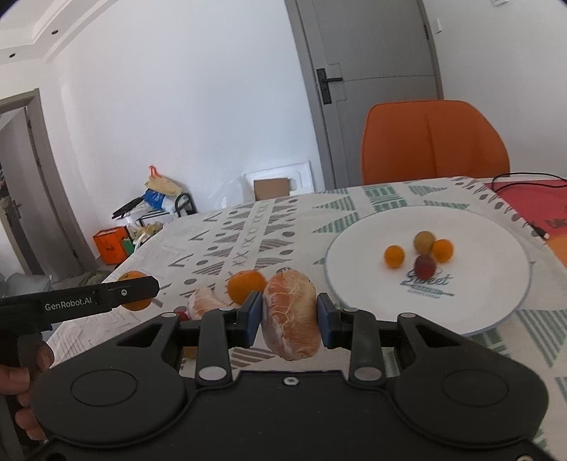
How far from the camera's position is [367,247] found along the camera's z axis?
0.926 ft

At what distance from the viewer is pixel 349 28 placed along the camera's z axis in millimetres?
1213

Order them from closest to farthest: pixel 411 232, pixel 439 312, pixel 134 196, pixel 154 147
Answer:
pixel 439 312
pixel 411 232
pixel 154 147
pixel 134 196

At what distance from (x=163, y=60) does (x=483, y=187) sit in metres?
1.980

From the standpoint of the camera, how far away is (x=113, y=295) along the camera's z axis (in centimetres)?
14.5

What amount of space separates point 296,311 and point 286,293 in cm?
1.2

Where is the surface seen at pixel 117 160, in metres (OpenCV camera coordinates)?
(-1.448, -0.617, 1.794)

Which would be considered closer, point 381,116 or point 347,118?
point 381,116

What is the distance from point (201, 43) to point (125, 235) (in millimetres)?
1651

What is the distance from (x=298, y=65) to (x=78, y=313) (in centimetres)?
166.8

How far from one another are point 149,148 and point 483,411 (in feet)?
7.034

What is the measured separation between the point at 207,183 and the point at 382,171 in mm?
1451

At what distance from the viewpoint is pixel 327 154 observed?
63.69 inches

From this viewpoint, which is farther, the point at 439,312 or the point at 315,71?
the point at 315,71

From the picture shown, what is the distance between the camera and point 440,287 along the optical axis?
0.723 feet

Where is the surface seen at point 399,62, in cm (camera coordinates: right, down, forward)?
(66.2, -105.1, 126.7)

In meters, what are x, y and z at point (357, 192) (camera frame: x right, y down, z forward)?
(0.123, -0.078, 0.480)

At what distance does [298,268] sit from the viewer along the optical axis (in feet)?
1.009

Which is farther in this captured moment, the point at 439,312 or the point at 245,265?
the point at 245,265

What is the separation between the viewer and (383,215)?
1.003 feet

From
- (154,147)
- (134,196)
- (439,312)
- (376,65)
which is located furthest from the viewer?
(134,196)

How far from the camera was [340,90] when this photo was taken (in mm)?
1419

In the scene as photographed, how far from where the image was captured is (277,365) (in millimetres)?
196
